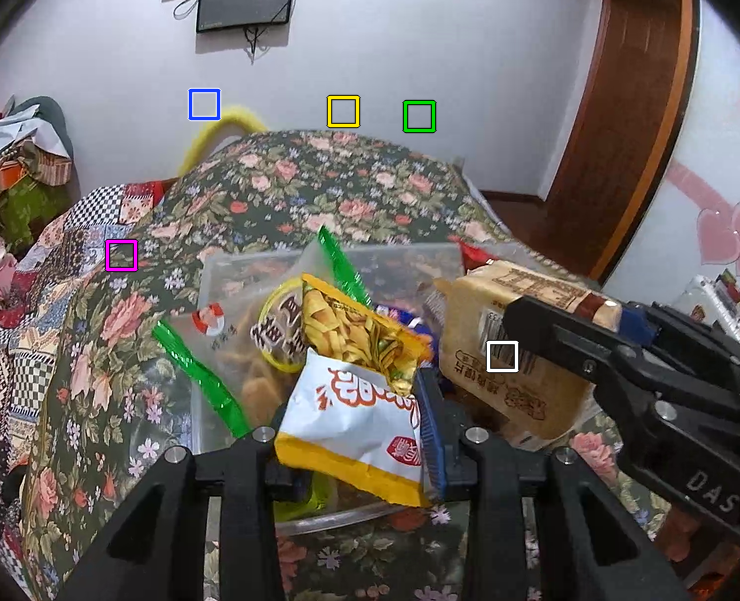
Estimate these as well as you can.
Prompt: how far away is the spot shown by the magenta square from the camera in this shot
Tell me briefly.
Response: I'd say 29.1 centimetres.

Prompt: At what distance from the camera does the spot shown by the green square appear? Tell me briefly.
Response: Its depth is about 137.3 centimetres.

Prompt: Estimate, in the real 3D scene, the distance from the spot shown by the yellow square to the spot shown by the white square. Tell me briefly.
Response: Somewhere around 147.5 centimetres.

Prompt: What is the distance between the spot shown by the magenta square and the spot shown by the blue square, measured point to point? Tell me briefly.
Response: Close to 114.7 centimetres.

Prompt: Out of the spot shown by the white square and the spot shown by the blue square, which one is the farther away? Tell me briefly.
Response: My answer is the spot shown by the blue square.

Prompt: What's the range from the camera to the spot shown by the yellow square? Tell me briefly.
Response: Around 125.0 centimetres.

